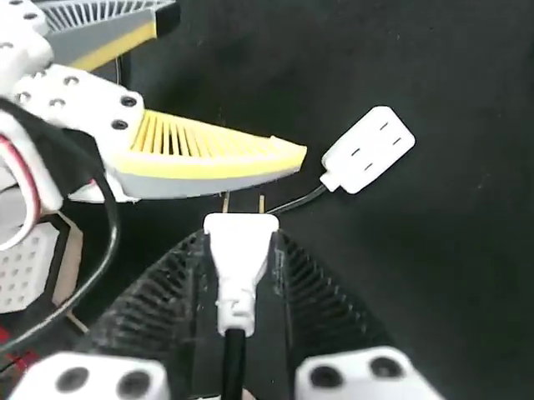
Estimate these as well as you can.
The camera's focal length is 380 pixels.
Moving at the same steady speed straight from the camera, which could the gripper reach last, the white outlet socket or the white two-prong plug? the white outlet socket
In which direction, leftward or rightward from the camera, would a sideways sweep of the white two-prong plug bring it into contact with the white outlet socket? rightward
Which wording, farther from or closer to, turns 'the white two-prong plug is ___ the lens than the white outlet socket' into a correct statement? closer to
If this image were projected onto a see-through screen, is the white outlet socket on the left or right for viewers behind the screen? left
